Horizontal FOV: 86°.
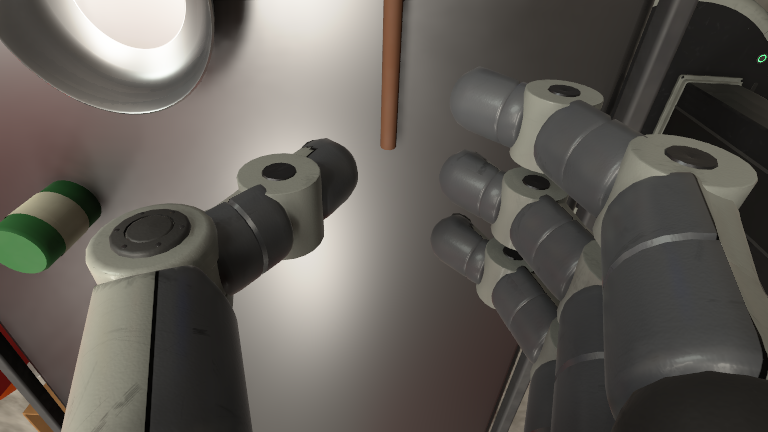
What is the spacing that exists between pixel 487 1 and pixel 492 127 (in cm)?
26.9

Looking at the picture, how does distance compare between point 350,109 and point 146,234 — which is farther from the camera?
point 350,109

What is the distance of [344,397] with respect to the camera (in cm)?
70.8

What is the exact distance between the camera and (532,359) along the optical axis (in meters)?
0.133

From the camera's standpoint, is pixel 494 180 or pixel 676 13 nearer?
pixel 494 180

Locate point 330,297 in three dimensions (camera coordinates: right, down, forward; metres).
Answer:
(-0.073, 0.111, 0.562)

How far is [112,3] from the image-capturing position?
0.349 meters

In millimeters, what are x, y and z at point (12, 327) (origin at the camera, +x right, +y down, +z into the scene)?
(-566, 170, 631)

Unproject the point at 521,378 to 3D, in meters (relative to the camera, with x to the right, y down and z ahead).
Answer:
(0.203, 0.240, 0.612)

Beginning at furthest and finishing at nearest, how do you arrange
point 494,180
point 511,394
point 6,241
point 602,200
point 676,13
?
1. point 511,394
2. point 6,241
3. point 676,13
4. point 494,180
5. point 602,200

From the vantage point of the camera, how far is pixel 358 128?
1.360 feet

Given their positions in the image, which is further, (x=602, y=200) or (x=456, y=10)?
(x=456, y=10)

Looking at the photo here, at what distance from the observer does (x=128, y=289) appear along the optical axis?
0.280 feet

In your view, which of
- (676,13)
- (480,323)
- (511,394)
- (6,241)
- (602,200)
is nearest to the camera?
(602,200)

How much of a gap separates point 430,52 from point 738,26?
0.907m

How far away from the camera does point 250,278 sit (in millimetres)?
116

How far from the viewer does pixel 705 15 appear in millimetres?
865

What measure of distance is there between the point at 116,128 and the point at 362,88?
0.259 meters

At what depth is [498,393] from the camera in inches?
26.84

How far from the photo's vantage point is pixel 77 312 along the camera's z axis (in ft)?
1.979

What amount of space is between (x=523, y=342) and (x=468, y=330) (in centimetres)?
47.8

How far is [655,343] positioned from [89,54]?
0.458 meters

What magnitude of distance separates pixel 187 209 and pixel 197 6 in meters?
0.307
